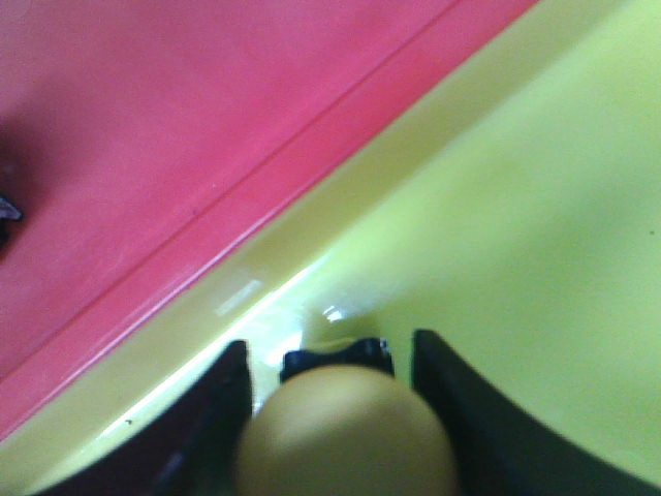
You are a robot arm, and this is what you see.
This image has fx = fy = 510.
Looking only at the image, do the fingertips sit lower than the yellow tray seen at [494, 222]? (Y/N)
Y
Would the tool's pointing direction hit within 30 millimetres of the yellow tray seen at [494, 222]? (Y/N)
N
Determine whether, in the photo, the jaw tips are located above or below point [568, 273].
below
